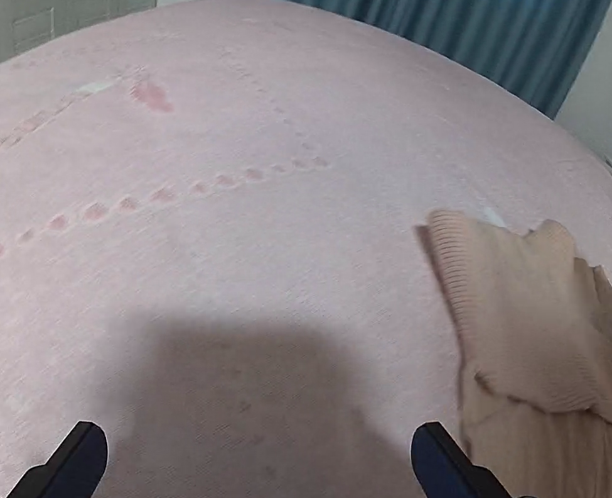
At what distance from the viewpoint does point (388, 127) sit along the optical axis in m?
0.45

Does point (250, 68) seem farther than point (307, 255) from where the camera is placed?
Yes

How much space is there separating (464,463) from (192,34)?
69.5cm

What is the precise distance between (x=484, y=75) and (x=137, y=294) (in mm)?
2067

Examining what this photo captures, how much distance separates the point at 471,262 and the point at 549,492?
0.17 metres

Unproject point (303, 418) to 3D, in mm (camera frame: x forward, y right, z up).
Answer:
(165, 0, -77)

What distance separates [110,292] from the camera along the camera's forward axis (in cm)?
18.2

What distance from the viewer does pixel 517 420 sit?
0.20 m

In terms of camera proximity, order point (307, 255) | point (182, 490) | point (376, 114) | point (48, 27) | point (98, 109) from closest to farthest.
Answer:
point (182, 490) < point (307, 255) < point (98, 109) < point (376, 114) < point (48, 27)

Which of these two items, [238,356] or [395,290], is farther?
[395,290]

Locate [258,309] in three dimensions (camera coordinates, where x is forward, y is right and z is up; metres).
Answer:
(0.202, -0.025, -0.032)

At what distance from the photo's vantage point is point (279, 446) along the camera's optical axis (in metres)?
0.15

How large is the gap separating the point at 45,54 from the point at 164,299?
510 mm

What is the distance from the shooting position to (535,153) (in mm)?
677

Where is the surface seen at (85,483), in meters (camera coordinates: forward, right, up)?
(0.076, -0.058, -0.061)

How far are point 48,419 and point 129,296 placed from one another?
0.08 meters

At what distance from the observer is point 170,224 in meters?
0.23

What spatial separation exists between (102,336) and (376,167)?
283 millimetres

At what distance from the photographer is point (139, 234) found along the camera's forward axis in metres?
0.22

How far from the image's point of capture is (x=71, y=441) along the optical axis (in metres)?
0.08

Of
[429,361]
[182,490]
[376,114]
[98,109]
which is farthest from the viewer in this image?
[376,114]

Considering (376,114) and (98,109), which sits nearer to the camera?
(98,109)

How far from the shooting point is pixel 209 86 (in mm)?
405
